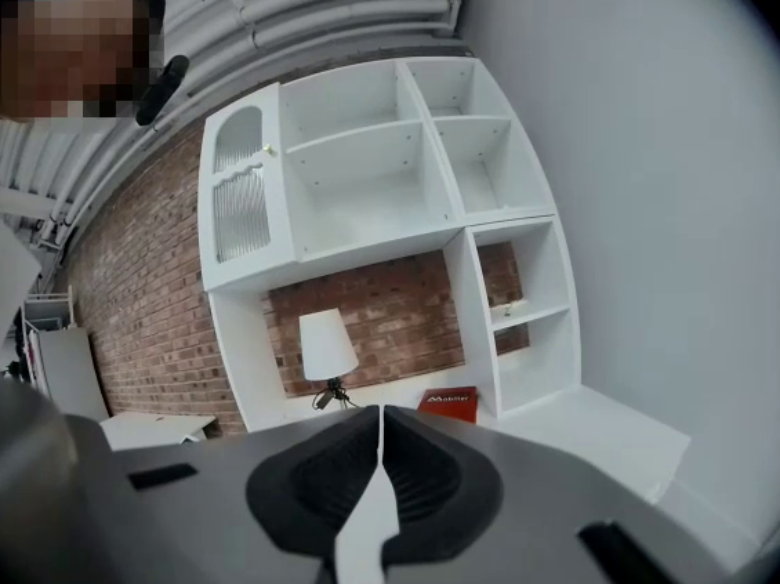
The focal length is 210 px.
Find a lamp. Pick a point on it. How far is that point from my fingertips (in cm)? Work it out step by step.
Where the fingertips would meet: pixel (369, 401), depth ~ 10.7 cm
Lamp: pixel (327, 349), depth ~ 52.5 cm
Forward = object depth - fingertip depth = 52.5 - 10.7 = 41.8 cm
Right of the fingertips ~ -13.5 cm
Down from the fingertips ~ 6.9 cm
Distance = sqrt(forward**2 + right**2 + down**2) = sqrt(41.8**2 + (-13.5)**2 + 6.9**2) = 44.5 cm
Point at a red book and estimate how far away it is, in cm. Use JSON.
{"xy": [441, 402], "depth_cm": 58.9}
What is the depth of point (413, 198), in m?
0.703
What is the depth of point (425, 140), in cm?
48.9
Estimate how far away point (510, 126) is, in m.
0.473
